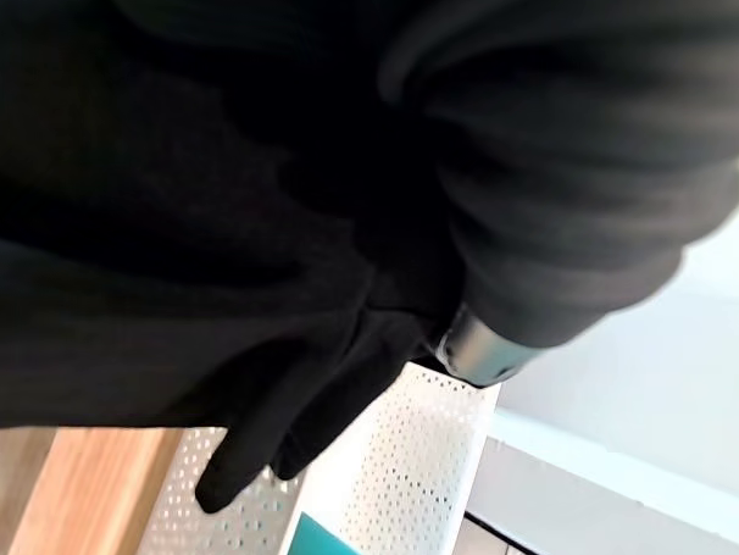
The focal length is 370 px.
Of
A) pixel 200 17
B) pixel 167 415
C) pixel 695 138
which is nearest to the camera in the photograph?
pixel 695 138

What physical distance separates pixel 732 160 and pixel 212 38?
0.114 metres

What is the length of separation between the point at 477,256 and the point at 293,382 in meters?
0.069

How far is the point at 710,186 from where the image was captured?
6.8cm

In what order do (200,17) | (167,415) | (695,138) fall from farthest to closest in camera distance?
(167,415) > (200,17) > (695,138)

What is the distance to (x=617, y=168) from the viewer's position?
0.065 m

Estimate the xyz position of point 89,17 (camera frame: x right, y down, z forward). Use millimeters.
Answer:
(-81, -75, 111)

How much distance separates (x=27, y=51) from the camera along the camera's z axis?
9.6 centimetres

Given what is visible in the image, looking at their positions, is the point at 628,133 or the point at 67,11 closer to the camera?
the point at 628,133

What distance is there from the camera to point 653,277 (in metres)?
0.084

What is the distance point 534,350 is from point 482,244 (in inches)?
1.63

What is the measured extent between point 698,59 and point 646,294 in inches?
2.13

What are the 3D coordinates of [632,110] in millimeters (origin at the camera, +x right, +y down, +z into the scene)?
(42, -27, 59)

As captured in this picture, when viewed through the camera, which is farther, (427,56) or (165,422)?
(165,422)

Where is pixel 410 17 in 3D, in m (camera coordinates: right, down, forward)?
(0.007, -0.043, 0.063)

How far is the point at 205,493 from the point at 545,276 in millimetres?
129

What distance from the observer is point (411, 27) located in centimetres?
6.4

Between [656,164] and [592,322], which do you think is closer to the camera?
[656,164]

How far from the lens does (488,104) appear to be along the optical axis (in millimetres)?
66

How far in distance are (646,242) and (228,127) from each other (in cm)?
10.7

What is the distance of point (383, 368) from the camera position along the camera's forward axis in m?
0.132

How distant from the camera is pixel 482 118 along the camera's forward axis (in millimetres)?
68

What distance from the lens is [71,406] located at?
0.109 meters
